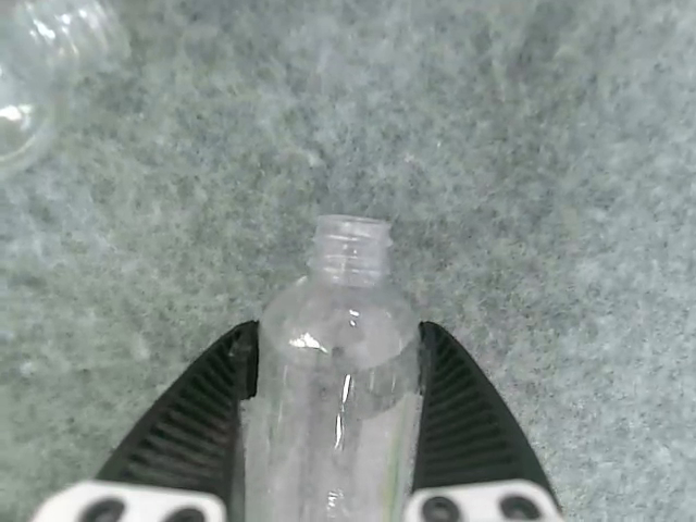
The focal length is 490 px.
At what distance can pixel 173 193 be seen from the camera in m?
0.136

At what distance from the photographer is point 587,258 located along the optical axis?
0.162m

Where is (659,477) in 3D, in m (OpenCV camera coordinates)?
(0.118, 0.085, 0.192)

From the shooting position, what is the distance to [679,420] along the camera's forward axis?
186 millimetres

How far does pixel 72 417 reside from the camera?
147 mm

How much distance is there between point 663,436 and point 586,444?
0.033 meters

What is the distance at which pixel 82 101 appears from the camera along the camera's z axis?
12.5 centimetres

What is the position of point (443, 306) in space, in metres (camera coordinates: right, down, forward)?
(0.027, 0.014, 0.158)

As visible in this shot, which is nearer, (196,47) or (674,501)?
(196,47)

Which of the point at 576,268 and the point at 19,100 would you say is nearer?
the point at 19,100

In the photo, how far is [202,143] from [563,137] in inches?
4.19

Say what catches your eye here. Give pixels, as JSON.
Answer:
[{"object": "bottle", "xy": [339, 381]}]

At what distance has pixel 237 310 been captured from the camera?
0.484ft

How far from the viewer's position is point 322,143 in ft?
0.455

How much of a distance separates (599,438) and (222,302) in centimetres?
14.4

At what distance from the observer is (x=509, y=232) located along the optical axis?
15.5cm
